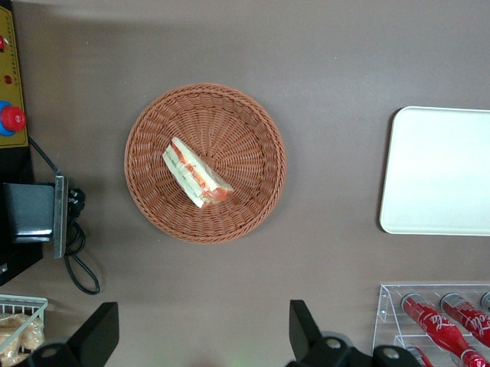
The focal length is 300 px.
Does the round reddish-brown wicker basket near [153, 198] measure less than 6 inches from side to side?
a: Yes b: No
b: No
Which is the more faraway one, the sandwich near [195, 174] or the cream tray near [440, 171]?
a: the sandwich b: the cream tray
b: the cream tray
